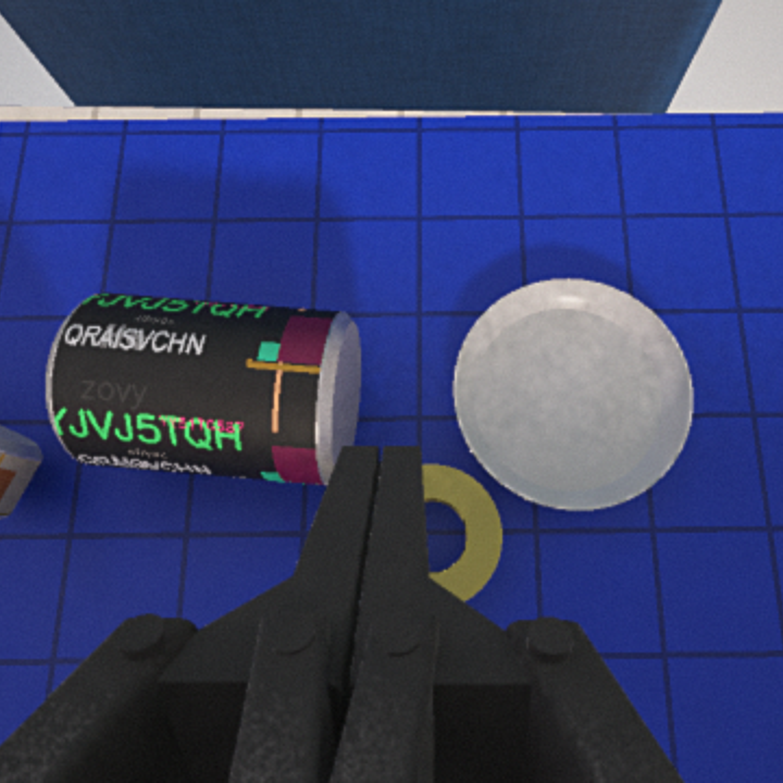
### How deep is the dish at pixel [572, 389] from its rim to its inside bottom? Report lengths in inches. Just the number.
0.5

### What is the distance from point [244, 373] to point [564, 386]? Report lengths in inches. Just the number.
5.9

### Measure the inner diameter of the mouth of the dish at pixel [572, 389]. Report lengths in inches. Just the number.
4.2

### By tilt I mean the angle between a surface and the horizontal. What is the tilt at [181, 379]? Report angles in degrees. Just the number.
10

